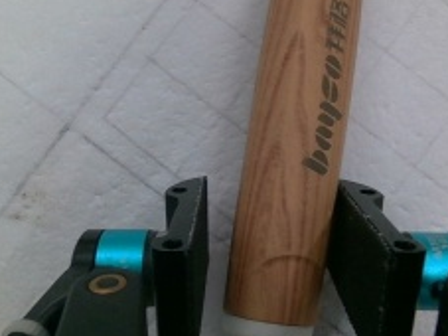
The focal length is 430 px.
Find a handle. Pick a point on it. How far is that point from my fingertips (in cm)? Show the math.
Where the fingertips would meet: pixel (265, 224), depth: about 11.4 cm
Handle: pixel (294, 147), depth: about 8.9 cm
Forward = object depth - fingertip depth = 8.9 - 11.4 = -2.5 cm
Right of the fingertips: about 0.4 cm
Down from the fingertips: about -1.8 cm
Straight-line distance = sqrt(forward^2 + right^2 + down^2) = sqrt((-2.5)^2 + 0.4^2 + (-1.8)^2) = 3.1 cm
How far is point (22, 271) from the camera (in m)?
0.108
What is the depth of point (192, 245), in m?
0.071
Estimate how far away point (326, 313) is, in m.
0.108
